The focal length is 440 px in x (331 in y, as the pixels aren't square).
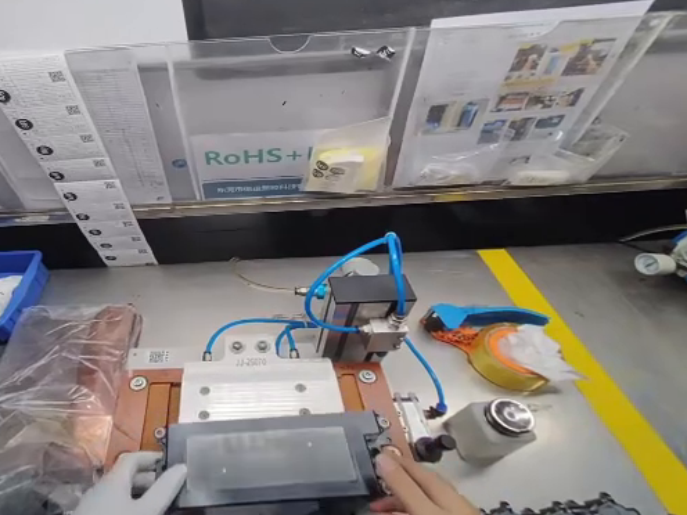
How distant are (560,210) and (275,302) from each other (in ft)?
4.672

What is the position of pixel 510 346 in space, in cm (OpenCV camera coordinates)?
(20.1, 14.3, 67.1)

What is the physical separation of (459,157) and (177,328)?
1.695 ft

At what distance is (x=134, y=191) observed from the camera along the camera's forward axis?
56.3cm

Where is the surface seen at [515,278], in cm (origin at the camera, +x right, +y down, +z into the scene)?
(27.3, 3.6, 85.0)

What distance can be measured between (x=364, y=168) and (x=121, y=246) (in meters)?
0.428

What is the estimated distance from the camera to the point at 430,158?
0.608m

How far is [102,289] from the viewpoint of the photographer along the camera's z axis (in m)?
0.702

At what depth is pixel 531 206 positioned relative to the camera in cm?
180.4

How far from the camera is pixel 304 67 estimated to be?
17.05 inches

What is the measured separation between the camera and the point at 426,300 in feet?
2.523

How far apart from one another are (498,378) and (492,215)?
1.207 m

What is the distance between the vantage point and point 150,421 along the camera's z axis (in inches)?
18.93

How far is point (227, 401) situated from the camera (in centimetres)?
48.7

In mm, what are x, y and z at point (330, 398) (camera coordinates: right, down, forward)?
(-20, 191, 511)

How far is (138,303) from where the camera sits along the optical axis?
685mm
